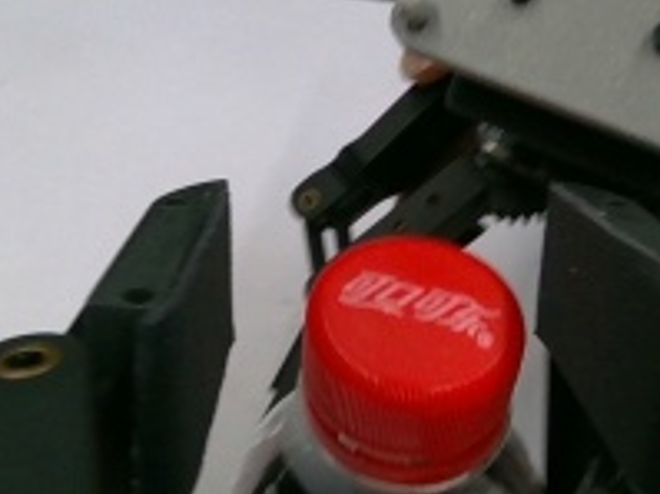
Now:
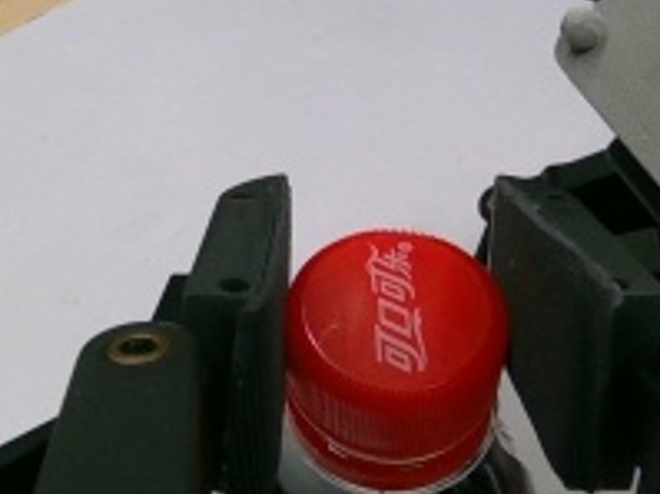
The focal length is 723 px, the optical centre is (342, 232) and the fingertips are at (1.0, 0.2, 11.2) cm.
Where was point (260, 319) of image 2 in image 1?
[161, 331]
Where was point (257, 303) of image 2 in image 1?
[158, 314]
